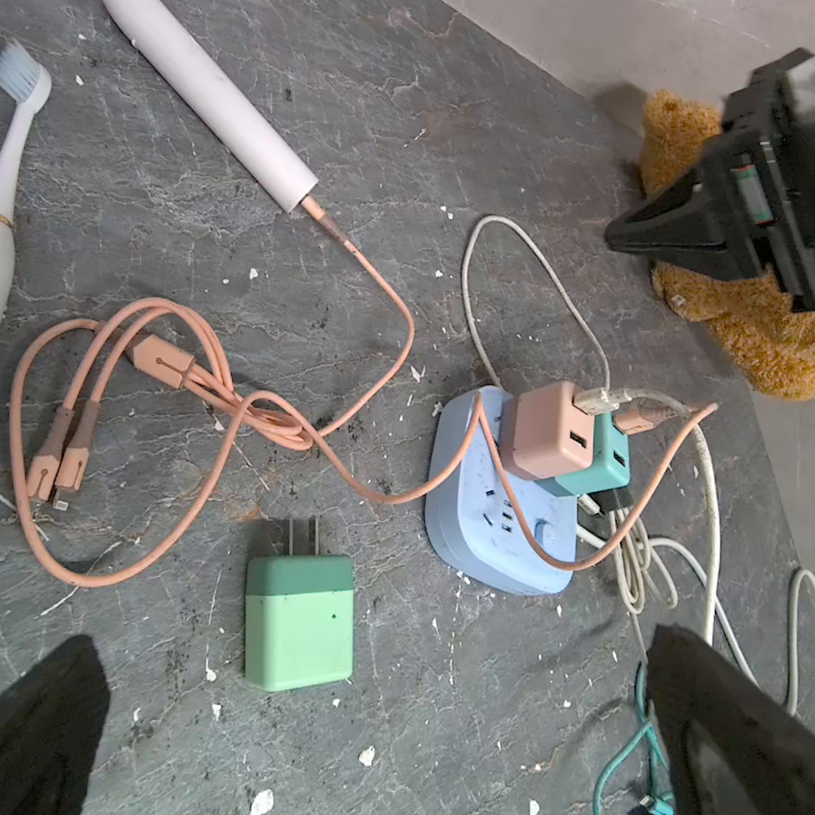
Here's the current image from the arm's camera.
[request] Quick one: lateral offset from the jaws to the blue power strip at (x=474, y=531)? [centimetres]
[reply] Right: 4.8 centimetres.
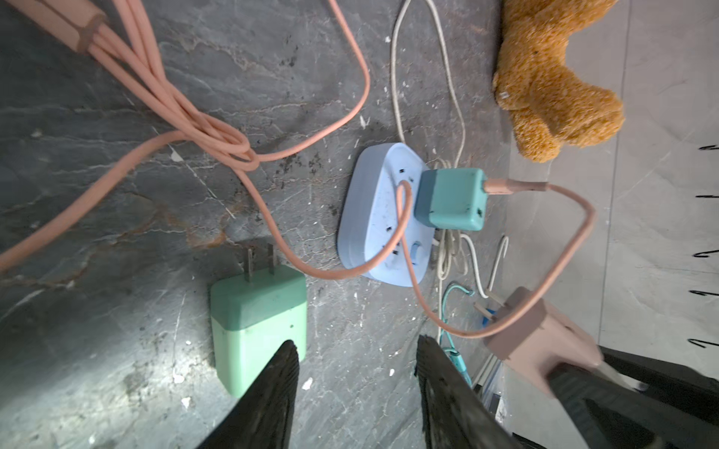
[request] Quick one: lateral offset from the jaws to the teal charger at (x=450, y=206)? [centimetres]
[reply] Right: 6.7 centimetres.
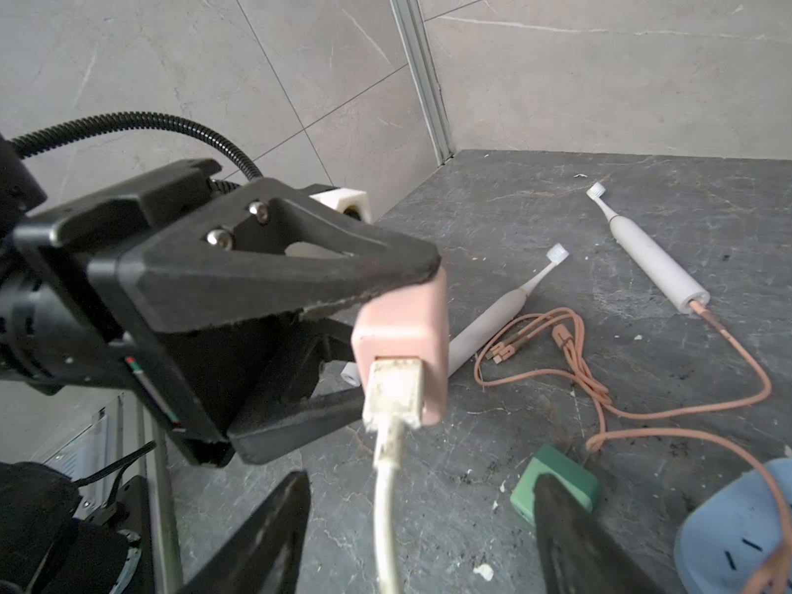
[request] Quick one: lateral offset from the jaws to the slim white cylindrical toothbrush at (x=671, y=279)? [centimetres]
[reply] Right: 21.9 centimetres.
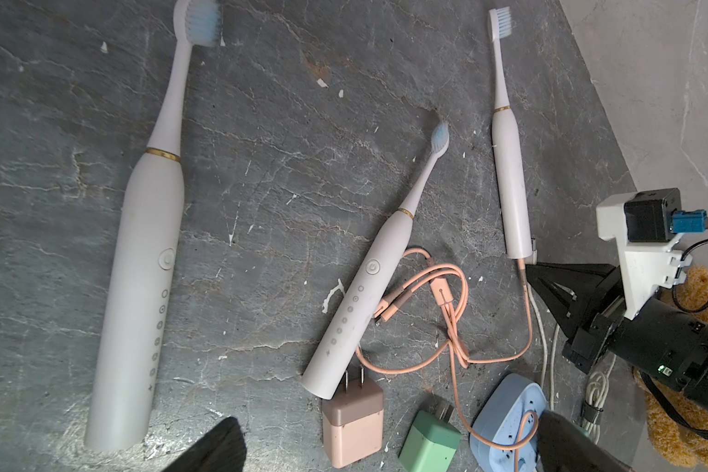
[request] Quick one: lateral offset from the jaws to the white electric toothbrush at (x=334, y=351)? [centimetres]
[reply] Left: 4.0 centimetres.
